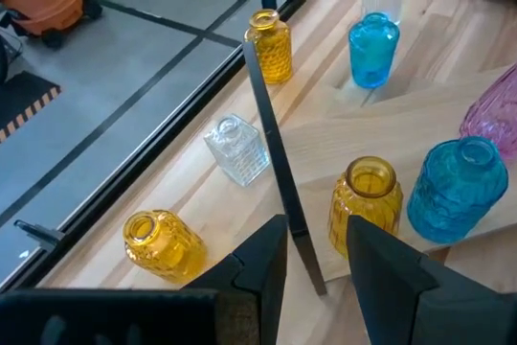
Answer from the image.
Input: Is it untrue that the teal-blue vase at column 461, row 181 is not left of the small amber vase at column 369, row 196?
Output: No
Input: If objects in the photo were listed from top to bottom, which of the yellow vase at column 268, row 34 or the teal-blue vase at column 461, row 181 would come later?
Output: The teal-blue vase
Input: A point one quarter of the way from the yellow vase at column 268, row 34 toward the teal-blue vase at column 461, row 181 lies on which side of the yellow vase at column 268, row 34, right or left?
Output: Right
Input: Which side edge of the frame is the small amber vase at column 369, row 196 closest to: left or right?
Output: Right
